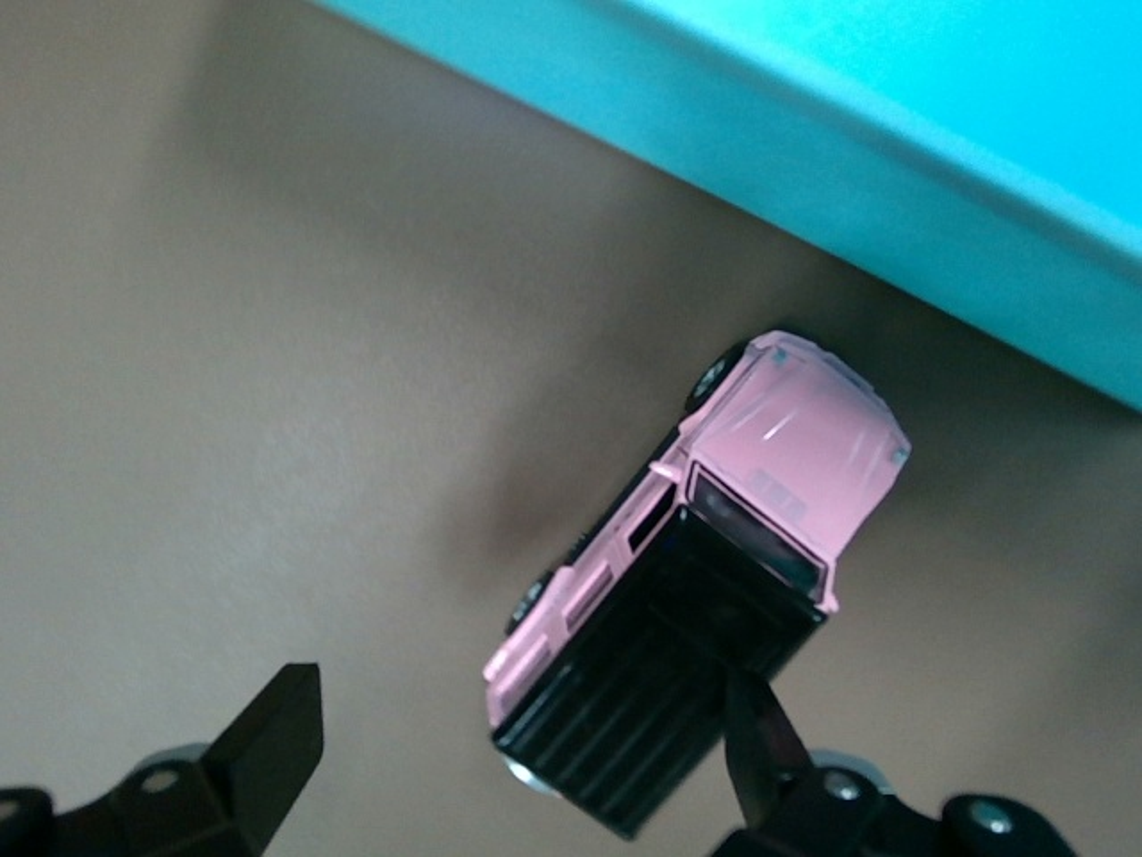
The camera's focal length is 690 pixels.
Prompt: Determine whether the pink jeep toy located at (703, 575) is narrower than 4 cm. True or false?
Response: false

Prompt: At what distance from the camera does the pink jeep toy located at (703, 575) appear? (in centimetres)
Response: 15.3 cm

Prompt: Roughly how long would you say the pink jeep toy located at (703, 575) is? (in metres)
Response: 0.125 m

